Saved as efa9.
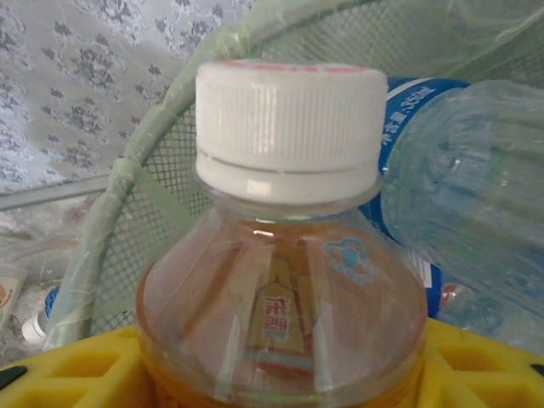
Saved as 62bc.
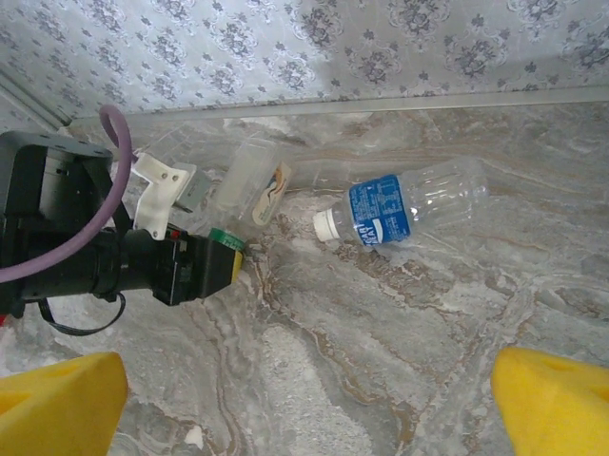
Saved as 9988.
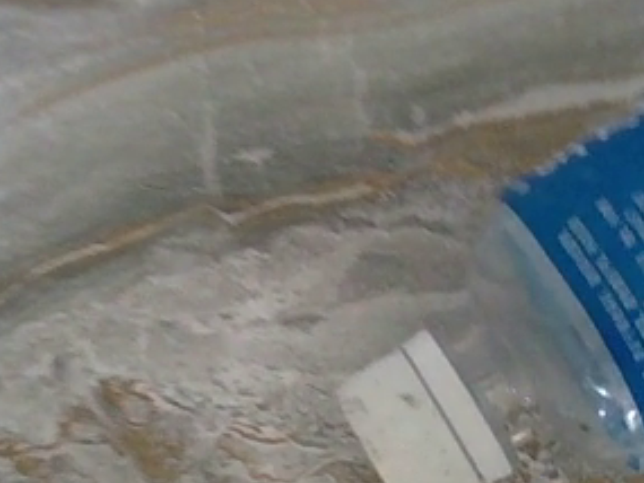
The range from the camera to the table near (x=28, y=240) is 8.9 in.
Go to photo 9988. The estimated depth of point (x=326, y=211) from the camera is 8.5 in.
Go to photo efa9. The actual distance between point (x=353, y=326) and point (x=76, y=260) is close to 3.8 in.
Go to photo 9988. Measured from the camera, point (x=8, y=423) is 8.3 in away.
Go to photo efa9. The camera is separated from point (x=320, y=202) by 2.5 in.
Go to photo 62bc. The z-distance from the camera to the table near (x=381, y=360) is 13.1 in.
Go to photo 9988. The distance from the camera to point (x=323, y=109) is 8.8 in.
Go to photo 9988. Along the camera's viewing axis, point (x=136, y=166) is 9.0 in out.
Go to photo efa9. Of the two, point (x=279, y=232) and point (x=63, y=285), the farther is point (x=63, y=285).
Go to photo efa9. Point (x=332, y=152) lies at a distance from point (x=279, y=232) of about 0.7 in.
